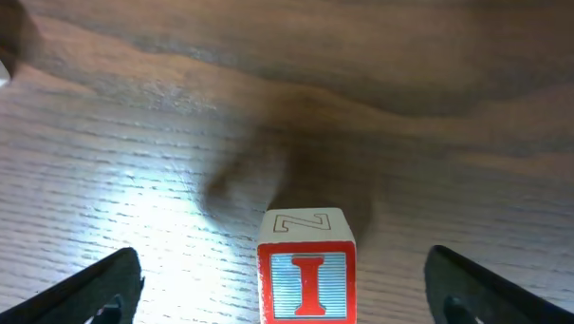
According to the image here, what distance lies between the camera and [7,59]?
0.114m

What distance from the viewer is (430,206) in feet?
0.395

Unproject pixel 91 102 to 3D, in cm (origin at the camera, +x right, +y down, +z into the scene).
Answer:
(-7.6, -2.3, 11.6)

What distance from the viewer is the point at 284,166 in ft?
0.390

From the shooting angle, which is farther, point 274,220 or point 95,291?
point 274,220

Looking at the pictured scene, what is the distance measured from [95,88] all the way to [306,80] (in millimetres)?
81

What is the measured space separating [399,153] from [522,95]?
0.048 metres

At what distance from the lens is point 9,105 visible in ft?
0.384

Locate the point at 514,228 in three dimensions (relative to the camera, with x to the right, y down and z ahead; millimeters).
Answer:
(88, 26, 121)

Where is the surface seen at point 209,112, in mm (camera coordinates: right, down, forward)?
(-30, -19, 116)

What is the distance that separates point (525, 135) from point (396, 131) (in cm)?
4.7

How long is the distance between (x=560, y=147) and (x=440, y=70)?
0.175ft

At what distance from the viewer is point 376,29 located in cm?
11.0

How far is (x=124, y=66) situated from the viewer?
0.114 meters

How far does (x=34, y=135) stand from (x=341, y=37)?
0.126 m

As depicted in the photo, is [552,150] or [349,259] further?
[552,150]

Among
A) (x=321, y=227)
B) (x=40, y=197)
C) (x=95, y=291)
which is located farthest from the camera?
(x=40, y=197)

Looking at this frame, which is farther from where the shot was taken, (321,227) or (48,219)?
(48,219)

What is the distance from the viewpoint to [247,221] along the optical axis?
4.85 inches

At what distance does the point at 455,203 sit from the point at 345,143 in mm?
49

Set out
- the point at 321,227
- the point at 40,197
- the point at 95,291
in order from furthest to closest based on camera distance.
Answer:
the point at 40,197
the point at 321,227
the point at 95,291

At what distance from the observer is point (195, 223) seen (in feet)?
0.405

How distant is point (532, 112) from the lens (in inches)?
4.47
